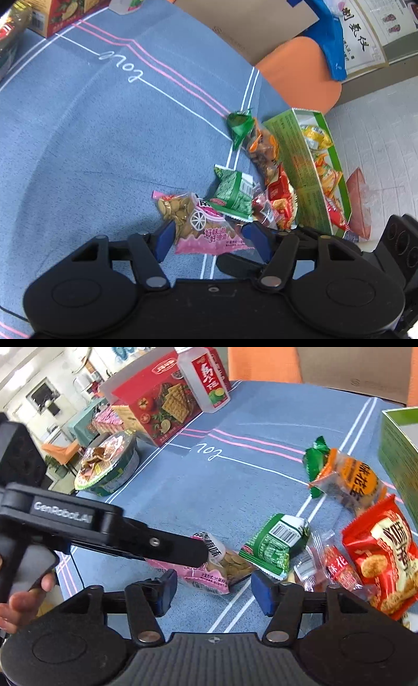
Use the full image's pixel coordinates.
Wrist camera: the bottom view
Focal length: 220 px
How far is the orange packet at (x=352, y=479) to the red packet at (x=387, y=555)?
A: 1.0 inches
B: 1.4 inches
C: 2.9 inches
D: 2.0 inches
C
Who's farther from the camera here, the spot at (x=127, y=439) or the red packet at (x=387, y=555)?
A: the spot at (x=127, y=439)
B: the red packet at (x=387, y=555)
A
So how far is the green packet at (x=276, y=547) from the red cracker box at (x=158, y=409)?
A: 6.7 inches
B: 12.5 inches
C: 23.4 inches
B
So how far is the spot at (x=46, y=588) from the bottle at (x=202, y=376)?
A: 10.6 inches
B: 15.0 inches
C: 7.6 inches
B
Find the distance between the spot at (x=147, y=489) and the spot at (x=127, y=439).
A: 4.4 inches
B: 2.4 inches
A
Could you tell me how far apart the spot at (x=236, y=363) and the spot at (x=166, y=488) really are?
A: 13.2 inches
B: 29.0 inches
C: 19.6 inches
B
